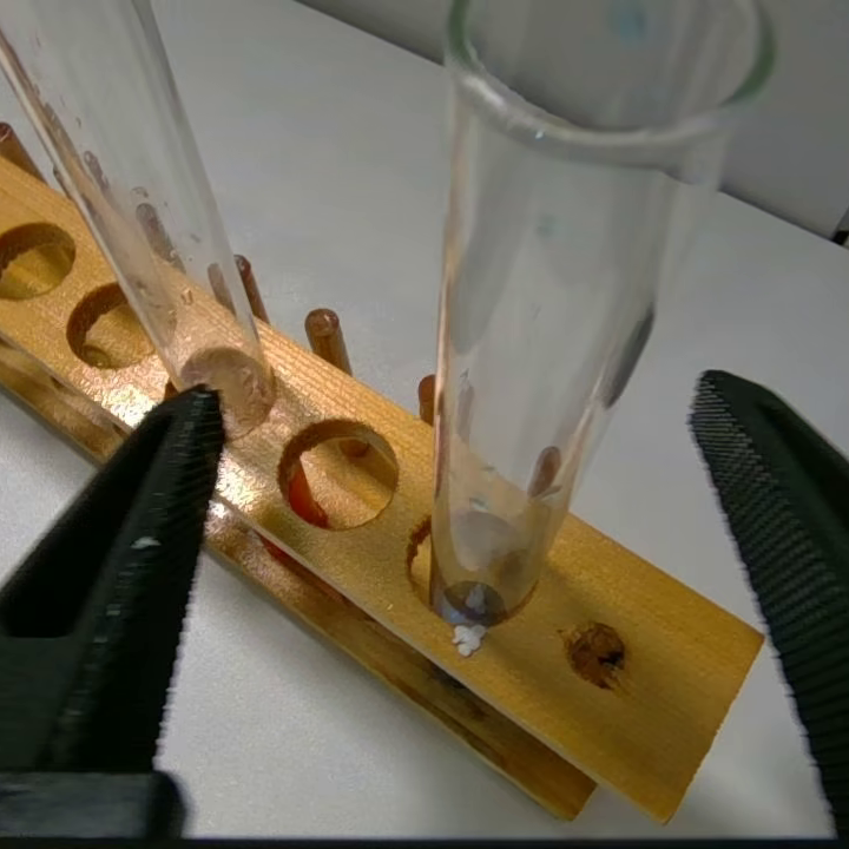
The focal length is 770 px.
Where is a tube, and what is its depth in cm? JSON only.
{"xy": [81, 54], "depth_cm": 8.1}
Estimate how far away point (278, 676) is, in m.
0.209
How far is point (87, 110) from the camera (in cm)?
8.6
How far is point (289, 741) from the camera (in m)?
0.202
